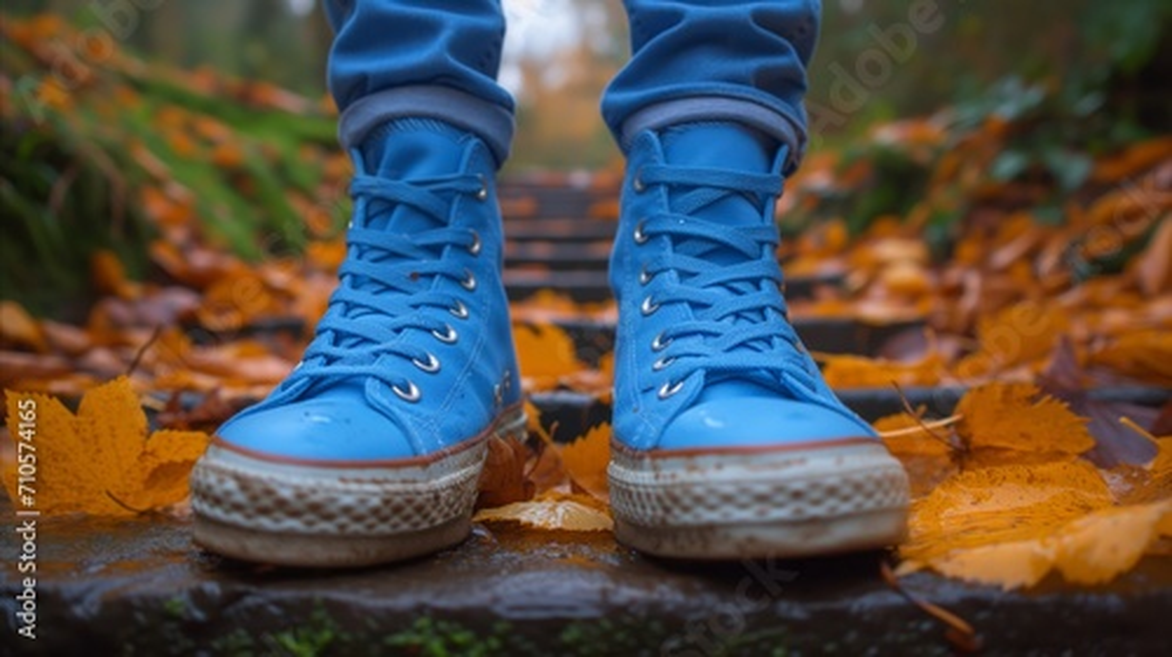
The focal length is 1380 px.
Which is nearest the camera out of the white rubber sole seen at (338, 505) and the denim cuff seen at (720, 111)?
white rubber sole
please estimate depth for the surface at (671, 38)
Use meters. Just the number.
0.579
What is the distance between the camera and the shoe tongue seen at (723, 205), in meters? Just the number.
0.566
